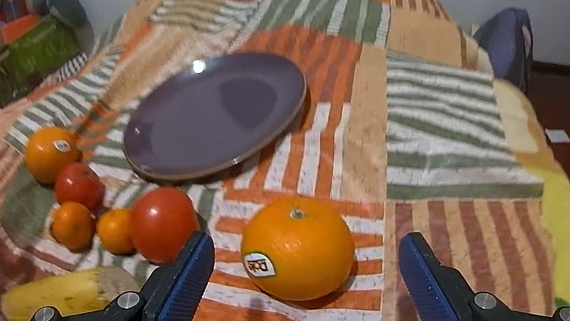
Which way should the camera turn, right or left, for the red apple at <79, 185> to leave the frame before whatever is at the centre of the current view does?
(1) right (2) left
1
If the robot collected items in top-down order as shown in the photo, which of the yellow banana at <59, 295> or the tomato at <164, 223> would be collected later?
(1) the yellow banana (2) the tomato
1
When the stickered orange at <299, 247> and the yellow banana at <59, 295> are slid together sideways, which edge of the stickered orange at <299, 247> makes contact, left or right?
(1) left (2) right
1
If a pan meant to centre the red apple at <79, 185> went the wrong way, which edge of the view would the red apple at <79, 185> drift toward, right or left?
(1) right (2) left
2
